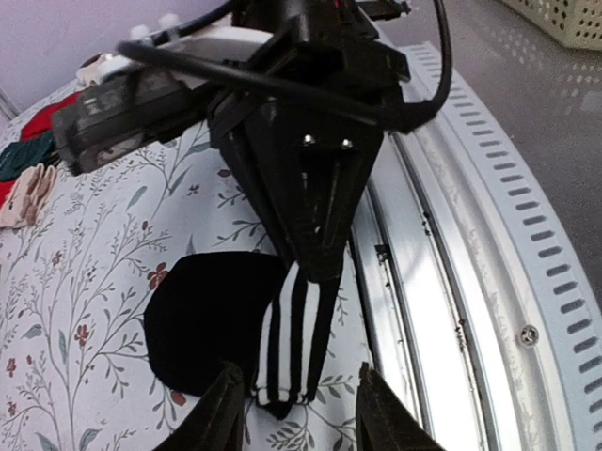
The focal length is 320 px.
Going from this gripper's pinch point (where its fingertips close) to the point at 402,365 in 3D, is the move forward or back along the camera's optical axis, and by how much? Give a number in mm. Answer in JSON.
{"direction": "forward", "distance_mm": 40}

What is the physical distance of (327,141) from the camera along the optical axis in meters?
0.132

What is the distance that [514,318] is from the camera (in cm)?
12.9

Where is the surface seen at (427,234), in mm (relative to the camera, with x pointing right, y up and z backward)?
(72, -7, -168)

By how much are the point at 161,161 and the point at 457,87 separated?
0.847 feet

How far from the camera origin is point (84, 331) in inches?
6.97

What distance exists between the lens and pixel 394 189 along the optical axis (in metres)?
0.189

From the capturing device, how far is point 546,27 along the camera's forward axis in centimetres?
26.0

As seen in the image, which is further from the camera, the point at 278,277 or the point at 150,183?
the point at 150,183

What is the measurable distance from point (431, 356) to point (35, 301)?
0.957ft

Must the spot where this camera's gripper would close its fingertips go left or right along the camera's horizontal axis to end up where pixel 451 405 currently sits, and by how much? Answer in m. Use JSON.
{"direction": "right", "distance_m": 0.069}

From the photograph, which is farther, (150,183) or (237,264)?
(150,183)

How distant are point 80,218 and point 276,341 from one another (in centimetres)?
22.0

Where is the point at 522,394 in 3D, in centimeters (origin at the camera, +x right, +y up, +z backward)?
(10.4, -8.0, -10.8)

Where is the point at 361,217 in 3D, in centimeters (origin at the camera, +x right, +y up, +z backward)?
(3.7, 0.2, -18.4)

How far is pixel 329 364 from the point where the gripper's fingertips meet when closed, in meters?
0.053

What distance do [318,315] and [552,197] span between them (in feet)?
0.530

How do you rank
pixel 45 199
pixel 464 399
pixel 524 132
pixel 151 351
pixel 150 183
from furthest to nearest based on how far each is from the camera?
pixel 45 199 → pixel 150 183 → pixel 524 132 → pixel 151 351 → pixel 464 399

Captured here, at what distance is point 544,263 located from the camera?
0.454ft

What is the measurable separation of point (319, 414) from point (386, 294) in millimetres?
68

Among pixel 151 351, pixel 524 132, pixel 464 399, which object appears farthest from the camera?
pixel 524 132

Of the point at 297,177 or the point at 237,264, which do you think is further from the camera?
the point at 237,264

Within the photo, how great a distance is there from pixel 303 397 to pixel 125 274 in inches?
5.67

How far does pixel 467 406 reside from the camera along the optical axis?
115 mm

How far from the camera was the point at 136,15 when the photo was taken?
47.2 cm

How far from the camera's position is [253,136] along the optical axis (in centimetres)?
12.9

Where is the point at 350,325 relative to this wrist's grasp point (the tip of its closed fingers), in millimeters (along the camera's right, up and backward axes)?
(25, 1, -56)
